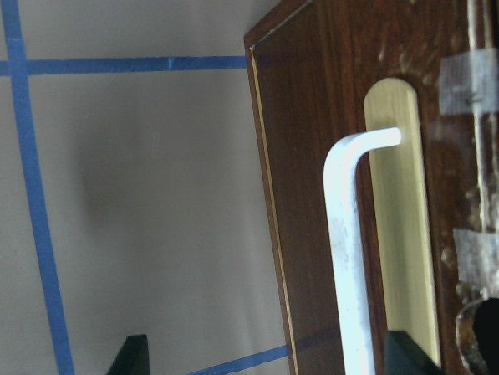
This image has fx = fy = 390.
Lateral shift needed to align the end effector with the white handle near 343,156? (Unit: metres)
0.031 metres to the right

